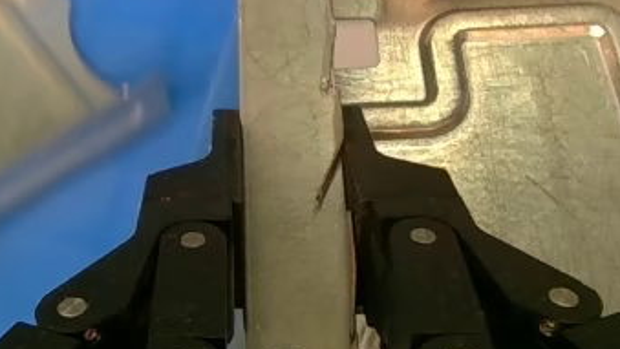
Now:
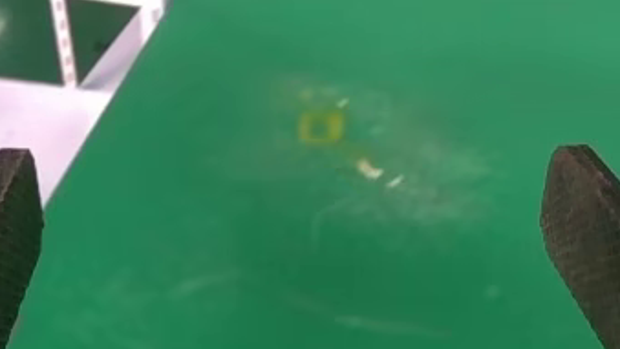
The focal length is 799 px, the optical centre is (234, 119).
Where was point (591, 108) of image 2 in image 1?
out of view
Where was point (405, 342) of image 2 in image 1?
out of view
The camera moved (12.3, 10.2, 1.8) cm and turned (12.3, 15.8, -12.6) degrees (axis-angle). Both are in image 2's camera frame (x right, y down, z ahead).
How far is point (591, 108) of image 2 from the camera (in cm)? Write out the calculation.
Match in image 1: out of view, so can't triangulate
Estimated depth ≈ 58.4 cm
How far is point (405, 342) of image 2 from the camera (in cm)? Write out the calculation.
Match in image 1: out of view, so can't triangulate
Estimated depth ≈ 42.1 cm
